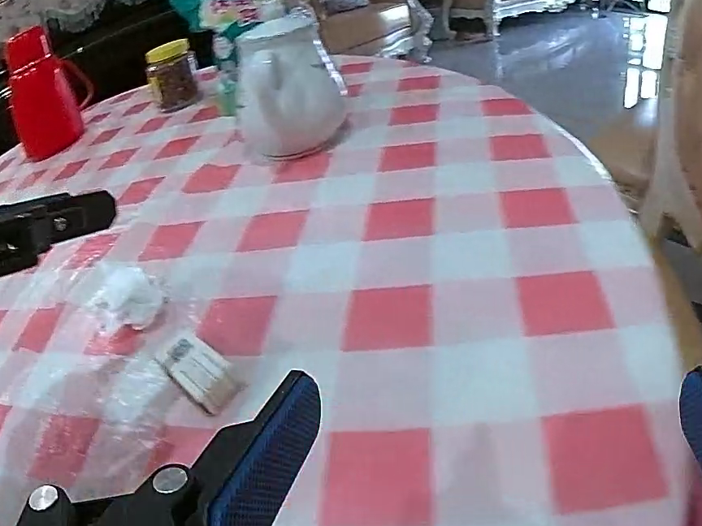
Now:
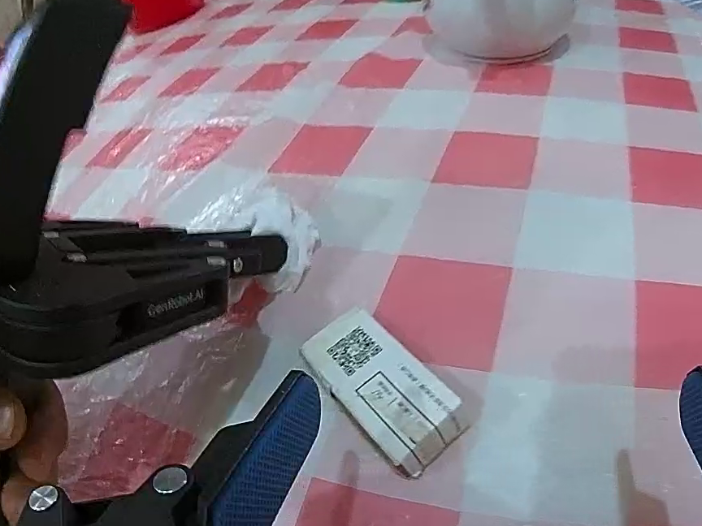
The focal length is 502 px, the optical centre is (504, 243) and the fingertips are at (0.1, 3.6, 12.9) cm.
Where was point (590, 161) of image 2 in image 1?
[345, 218]
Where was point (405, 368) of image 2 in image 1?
[205, 354]
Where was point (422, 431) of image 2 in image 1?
[211, 382]
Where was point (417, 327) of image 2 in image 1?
[218, 336]
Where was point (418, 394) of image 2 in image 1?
[209, 364]
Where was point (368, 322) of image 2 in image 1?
[190, 336]
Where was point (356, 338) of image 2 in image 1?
[181, 344]
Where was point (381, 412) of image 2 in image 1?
[191, 377]
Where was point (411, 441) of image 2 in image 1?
[206, 389]
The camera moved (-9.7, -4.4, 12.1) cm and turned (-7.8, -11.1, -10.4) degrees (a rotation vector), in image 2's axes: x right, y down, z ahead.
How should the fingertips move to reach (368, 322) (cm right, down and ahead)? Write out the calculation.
Same point in image 1: (190, 336)
Lens distortion: significant, but it mostly cancels in the depth
Without the rotation = (190, 336) rotated by (7.8, 11.1, 10.4) degrees = (309, 218)
Shift in y = 218 - 322 = -104 px
Pixels from centre = 218 - 243 = -25 px
Depth = (focal length · move down - pixels from centre · move ahead) / shift = (502 · (-4.4) - (-25) · 12.1) / (-104) = (-2208.8 - (-302.5)) / (-104) = -1906.3 / (-104) = 18.3 cm
Right of the camera ≈ -5.2 cm
Down from the camera ≈ 3.0 cm
From the fingertips = (right, down, depth) - fingertips = (-5.2, 3.0, 18.3) - (0.1, 3.6, 12.9) = (-5.3, -0.6, 5.4) cm
Between the fingers? no
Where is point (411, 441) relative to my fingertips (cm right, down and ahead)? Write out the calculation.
Same point in image 1: (206, 389)
Lens distortion: significant, but it mostly cancels in the depth
Without the rotation = (206, 389) rotated by (7.8, 11.1, 10.4) degrees = (317, 267)
Shift in y = 267 - 441 = -174 px
Pixels from centre = 267 - 243 = 24 px
Depth = (focal length · move down - pixels from centre · move ahead) / shift = (502 · (-4.4) - 24 · 12.1) / (-174) = (-2208.8 - 290.4) / (-174) = -2499.2 / (-174) = 14.4 cm
Right of the camera ≈ -2.9 cm
Down from the camera ≈ 6.1 cm
From the fingertips = (right, down, depth) - fingertips = (-2.9, 6.1, 14.4) - (0.1, 3.6, 12.9) = (-3.0, 2.5, 1.5) cm
Between the fingers? no
